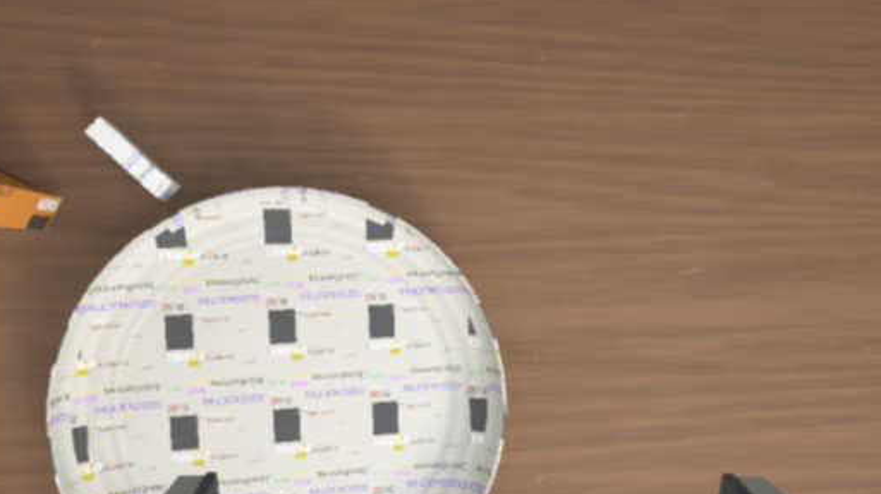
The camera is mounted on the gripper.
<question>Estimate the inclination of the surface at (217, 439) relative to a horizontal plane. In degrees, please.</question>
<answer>0</answer>
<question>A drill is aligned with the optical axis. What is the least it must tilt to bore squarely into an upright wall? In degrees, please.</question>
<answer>78</answer>
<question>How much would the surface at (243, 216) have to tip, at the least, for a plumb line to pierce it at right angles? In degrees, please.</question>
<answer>30</answer>
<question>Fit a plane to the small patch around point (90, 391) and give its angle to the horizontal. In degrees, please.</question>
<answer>26</answer>
